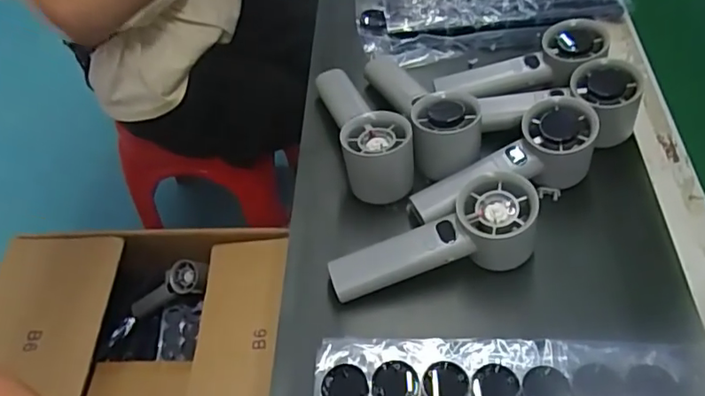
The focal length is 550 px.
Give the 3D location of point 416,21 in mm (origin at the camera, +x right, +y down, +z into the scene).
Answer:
(68, -189, 591)

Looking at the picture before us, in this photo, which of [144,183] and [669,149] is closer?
[669,149]

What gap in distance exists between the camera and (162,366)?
2.880 ft

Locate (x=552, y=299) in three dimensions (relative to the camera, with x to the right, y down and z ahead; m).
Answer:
(0.175, 0.090, 0.478)

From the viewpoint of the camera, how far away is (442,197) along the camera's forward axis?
43.6 centimetres

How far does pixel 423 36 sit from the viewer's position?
57.3 cm

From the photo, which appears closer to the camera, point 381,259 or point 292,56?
point 381,259

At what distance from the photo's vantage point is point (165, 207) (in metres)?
1.385

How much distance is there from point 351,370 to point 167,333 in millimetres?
677

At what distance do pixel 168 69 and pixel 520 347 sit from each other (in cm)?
63.7

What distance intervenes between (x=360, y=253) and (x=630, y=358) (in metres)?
0.195

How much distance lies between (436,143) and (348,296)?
0.138 meters

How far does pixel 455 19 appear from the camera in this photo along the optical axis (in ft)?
1.912

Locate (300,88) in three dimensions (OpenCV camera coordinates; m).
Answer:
(-0.080, -0.169, 0.852)

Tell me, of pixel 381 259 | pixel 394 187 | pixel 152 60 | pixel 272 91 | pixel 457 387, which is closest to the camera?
pixel 457 387

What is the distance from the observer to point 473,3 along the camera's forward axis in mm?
591

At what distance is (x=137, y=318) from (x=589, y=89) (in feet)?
2.801

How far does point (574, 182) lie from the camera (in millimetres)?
453

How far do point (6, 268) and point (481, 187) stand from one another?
3.003ft

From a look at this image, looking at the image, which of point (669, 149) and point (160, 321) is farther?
point (160, 321)

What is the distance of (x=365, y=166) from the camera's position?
0.429 m

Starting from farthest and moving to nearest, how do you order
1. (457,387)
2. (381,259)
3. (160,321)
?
(160,321), (381,259), (457,387)

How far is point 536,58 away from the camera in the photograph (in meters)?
0.494
